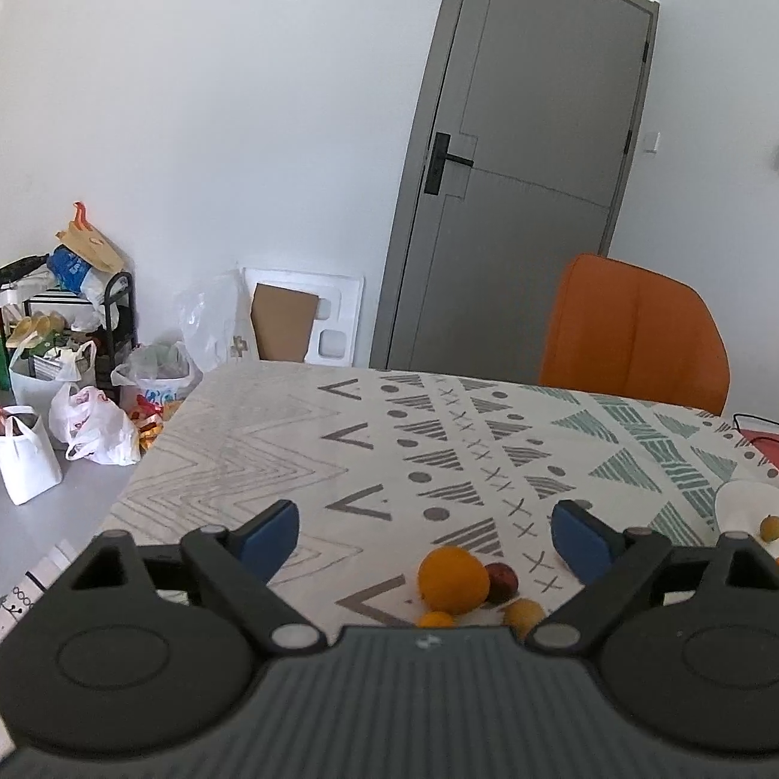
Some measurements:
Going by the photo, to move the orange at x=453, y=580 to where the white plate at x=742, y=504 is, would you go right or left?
Right
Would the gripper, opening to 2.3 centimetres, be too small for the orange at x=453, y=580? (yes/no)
Yes
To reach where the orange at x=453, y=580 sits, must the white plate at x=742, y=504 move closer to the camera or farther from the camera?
Closer
